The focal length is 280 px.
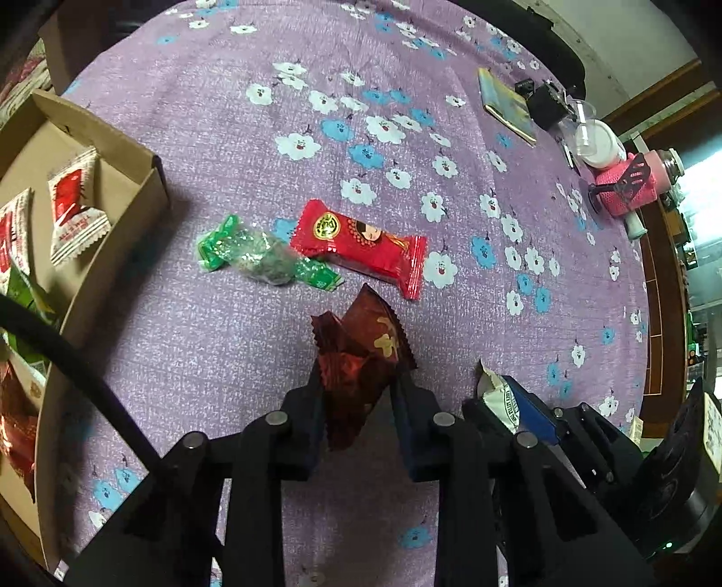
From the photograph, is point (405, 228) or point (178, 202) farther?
point (405, 228)

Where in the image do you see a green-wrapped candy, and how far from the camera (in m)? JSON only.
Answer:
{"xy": [264, 258], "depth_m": 0.113}

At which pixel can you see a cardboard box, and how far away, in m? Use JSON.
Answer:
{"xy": [149, 190], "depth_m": 0.088}

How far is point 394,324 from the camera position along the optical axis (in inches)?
4.90

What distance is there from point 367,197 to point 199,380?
0.132 meters

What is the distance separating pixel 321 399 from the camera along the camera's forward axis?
0.091m

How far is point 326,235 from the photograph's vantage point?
0.126 metres

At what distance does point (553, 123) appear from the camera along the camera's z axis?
0.260 meters

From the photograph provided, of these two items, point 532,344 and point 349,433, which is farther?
point 532,344

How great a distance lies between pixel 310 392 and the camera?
94 mm

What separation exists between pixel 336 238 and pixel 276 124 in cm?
9.2

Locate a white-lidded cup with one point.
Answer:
(598,145)

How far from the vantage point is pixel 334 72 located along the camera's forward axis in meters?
0.169

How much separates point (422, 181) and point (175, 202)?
150mm

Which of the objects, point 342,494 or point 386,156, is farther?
point 386,156

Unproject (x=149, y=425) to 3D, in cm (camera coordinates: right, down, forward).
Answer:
(-10.0, 6.1, 9.4)

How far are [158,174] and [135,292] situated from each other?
5.8 centimetres

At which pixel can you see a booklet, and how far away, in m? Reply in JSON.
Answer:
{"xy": [506, 109], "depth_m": 0.234}

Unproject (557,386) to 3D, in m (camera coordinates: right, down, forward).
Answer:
(0.172, 0.077, 0.186)

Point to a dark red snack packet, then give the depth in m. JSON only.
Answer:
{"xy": [366, 343], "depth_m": 0.112}

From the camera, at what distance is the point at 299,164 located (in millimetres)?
144

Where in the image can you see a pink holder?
(642, 197)

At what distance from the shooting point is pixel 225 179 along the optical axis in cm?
12.9
